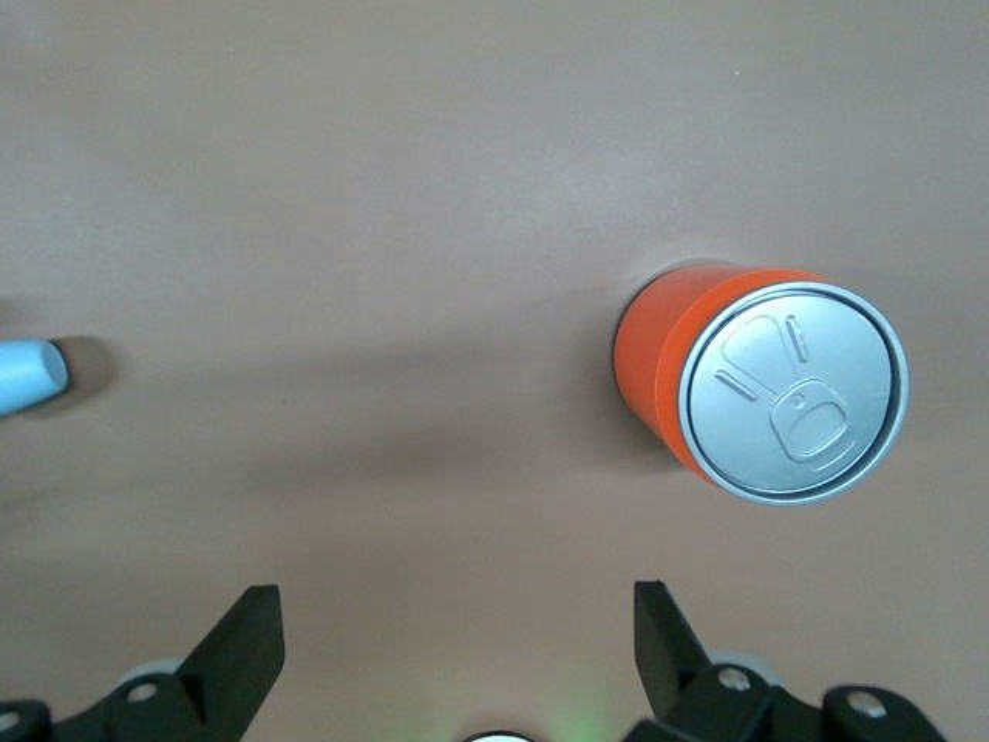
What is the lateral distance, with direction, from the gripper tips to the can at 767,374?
20.4 cm right
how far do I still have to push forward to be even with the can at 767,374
26.2 cm
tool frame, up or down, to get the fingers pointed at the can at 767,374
up
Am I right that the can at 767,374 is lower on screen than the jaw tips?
no
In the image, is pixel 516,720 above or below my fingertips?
below
